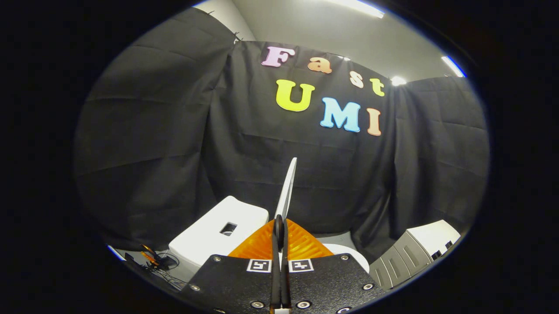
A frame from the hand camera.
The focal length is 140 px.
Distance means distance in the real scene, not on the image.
**Question:** what is distance between pixel (x=197, y=121) and pixel (x=387, y=167)
**Answer:** Approximately 169.8 cm

**Question:** So is pixel (x=387, y=167) further from the camera than 200 cm, would you say? (Y/N)
**Answer:** N

**Question:** If I'm looking through this camera, how far away is the white toilet tank located at (x=205, y=237)?
**Answer:** Approximately 27.4 cm

**Question:** how far is it pixel (x=321, y=96) to the white toilet tank located at (x=205, y=237)
**Answer:** Approximately 134.7 cm

**Question:** Can you tell how far pixel (x=321, y=96) is from the camera?
**Answer:** Approximately 112.0 cm

**Question:** Depth difference? pixel (x=215, y=182) vs. pixel (x=235, y=207).
**Answer:** Approximately 54.5 cm

**Question:** Is pixel (x=170, y=102) more in the foreground than pixel (x=268, y=165)? (Y/N)
**Answer:** Y

